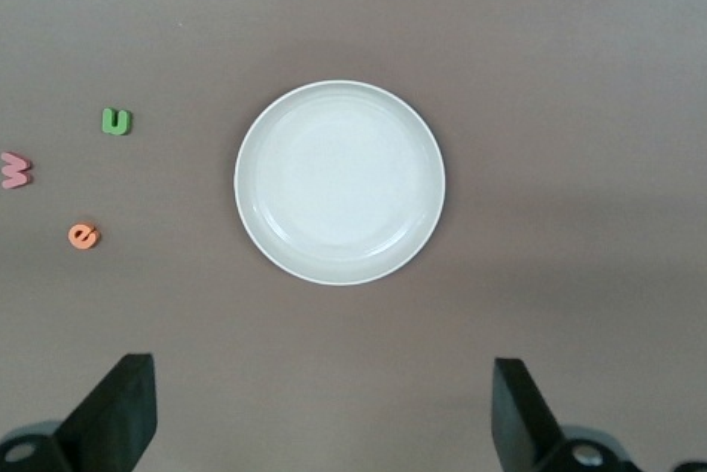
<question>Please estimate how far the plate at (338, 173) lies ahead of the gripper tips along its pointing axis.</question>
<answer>approx. 40.0 centimetres</answer>
